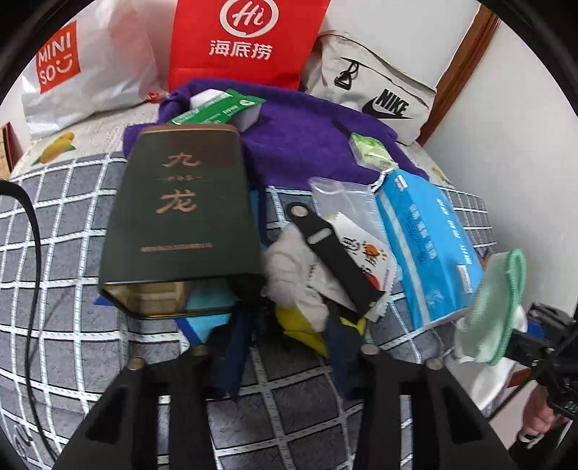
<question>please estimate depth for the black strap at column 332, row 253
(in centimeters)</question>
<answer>Around 14.2 cm.</answer>
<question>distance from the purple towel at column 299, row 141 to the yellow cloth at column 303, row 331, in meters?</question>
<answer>That's roughly 0.240 m.</answer>
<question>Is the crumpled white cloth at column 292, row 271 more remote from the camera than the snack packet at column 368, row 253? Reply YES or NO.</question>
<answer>NO</answer>
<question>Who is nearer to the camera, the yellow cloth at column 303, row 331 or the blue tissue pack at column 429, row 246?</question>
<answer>The yellow cloth is closer to the camera.</answer>
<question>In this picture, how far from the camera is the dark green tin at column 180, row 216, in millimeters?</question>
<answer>It's roughly 92 mm from the lens.</answer>
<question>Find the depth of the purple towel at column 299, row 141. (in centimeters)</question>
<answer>Somewhere near 26.4 cm.</answer>
